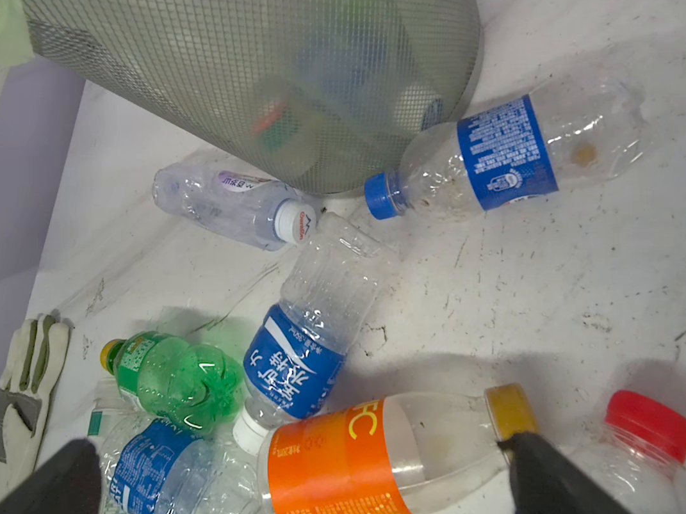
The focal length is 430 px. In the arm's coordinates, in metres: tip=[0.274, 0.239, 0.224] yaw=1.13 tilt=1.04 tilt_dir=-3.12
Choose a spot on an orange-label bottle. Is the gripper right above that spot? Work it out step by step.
Orange-label bottle: at (333, 488)
Where the gripper would land: (497, 430)
Offset right in the image: about -0.084 m
Offset up in the image: about -0.028 m
Image right, in the arm's axes = (cos(yaw), sin(yaw)) = (cos(1.13), sin(1.13)) = (0.427, 0.904)
Image up, in the arm's axes = (-sin(yaw), cos(yaw)) = (-0.904, 0.427)
Move = offset right * image right + offset up * image up = -0.084 * (0.427, 0.904) + (-0.028) * (-0.904, 0.427) = (-0.011, -0.088) m
Goal = tip + move = (0.274, 0.239) + (-0.011, -0.088) = (0.263, 0.151) m
Distance to move = sqrt((-0.011)^2 + (-0.088)^2) = 0.089 m
Lined up (within 0.02 m)? 0.089 >= 0.02, so no
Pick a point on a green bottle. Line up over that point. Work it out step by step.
Green bottle: at (179, 378)
Where the gripper would land: (497, 430)
Offset right in the image: about -0.223 m
Offset up in the image: about 0.033 m
Image right, in the arm's axes = (cos(yaw), sin(yaw)) = (cos(1.13), sin(1.13)) = (0.427, 0.904)
Image up, in the arm's axes = (-sin(yaw), cos(yaw)) = (-0.904, 0.427)
Move = offset right * image right + offset up * image up = -0.223 * (0.427, 0.904) + 0.033 * (-0.904, 0.427) = (-0.125, -0.188) m
Goal = tip + move = (0.274, 0.239) + (-0.125, -0.188) = (0.149, 0.051) m
Distance to move = sqrt((-0.125)^2 + (-0.188)^2) = 0.226 m
Lined up before the move (within 0.02 m)? 0.226 >= 0.02, so no
